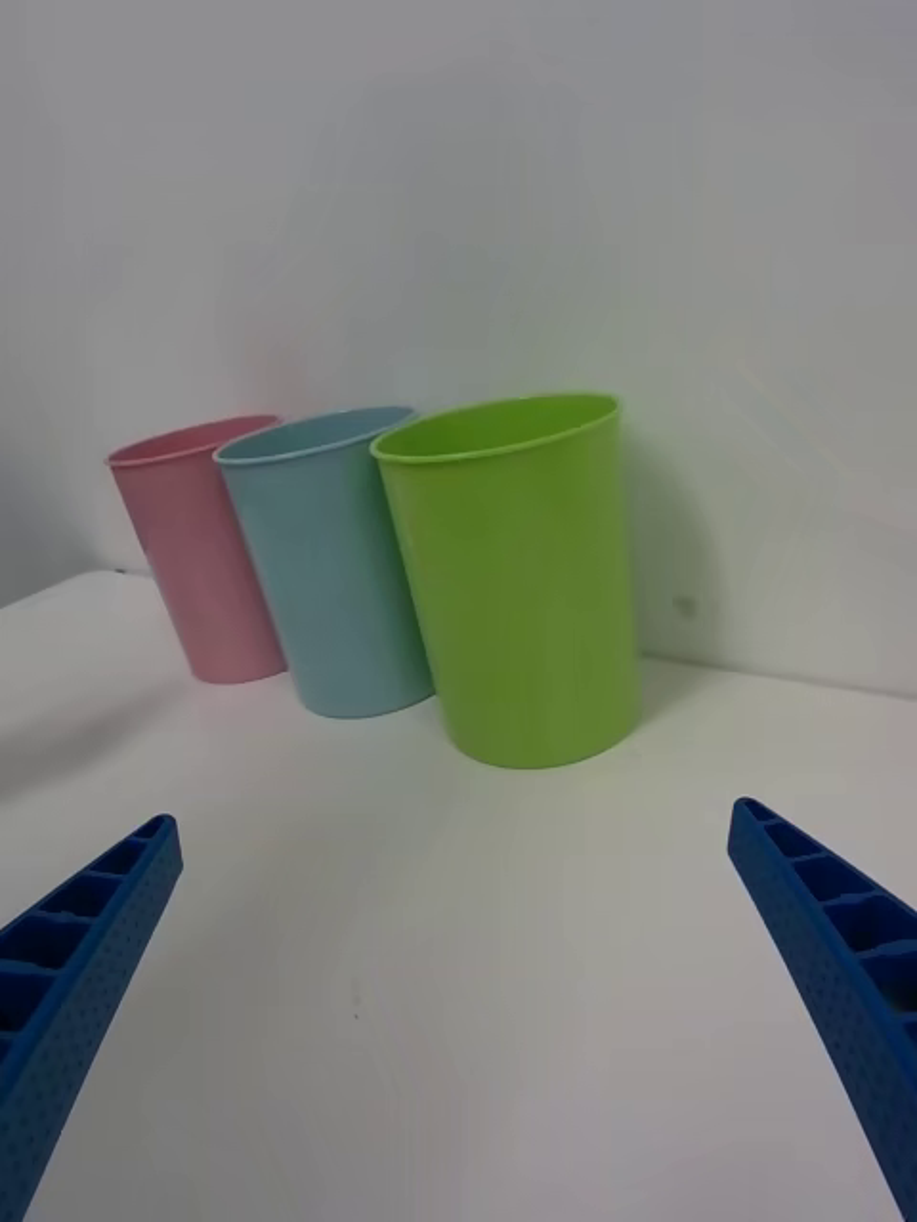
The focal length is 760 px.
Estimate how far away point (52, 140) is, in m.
0.77
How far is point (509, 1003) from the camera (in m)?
0.35
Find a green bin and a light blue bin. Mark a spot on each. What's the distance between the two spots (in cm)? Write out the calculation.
Green bin: pixel (514, 548), depth: about 44.4 cm
Light blue bin: pixel (316, 524), depth: about 54.0 cm
Offset across the image: about 13.7 cm
Depth offset = 54.0 - 44.4 = 9.6 cm
Straight-line distance = sqrt(offset across the image^2 + depth offset^2) = sqrt(13.7^2 + 9.6^2) = 16.7 cm
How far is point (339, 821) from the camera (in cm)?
50.4
